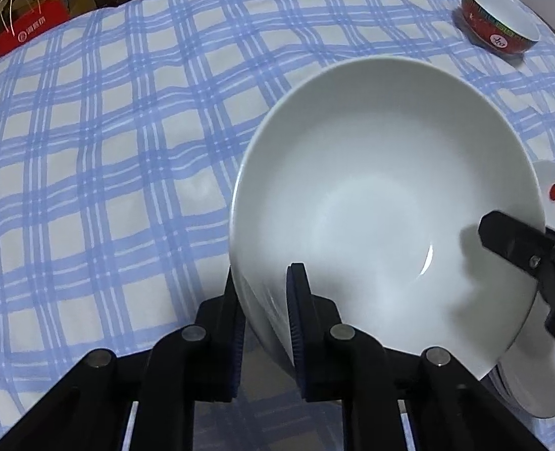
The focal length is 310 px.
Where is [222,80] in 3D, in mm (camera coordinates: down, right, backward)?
(-113, -43, -223)

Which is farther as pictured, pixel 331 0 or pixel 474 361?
pixel 331 0

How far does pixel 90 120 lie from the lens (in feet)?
0.693

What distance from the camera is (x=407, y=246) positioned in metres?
0.152

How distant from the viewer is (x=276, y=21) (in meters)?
0.240

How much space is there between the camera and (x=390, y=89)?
12.1 centimetres

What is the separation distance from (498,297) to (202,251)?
16.4 centimetres

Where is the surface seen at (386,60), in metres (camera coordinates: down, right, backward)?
(-0.066, 0.045, -0.108)

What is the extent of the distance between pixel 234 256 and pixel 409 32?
0.980 feet

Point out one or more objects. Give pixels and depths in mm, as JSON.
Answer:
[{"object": "blue-and-white checked cloth", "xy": [110, 147], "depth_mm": 203}]

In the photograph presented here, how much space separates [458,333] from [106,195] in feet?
0.737

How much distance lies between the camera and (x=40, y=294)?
159 millimetres

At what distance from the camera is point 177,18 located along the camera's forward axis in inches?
9.62

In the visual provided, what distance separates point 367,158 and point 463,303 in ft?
0.293

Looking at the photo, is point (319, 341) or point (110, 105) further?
point (110, 105)

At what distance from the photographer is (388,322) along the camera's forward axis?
0.478ft

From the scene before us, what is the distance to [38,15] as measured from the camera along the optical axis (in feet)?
1.606

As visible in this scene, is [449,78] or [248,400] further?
[248,400]
